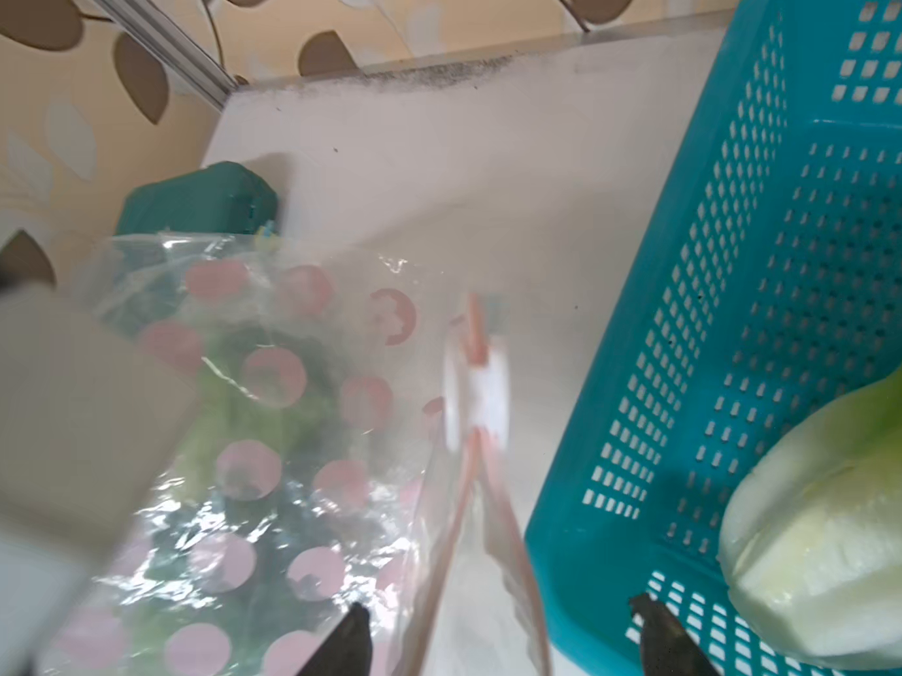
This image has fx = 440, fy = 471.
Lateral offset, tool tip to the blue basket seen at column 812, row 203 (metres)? 0.191 metres right
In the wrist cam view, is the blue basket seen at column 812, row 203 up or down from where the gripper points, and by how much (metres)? 0.060 metres up
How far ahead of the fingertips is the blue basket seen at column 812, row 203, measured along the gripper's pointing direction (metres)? 0.228 metres
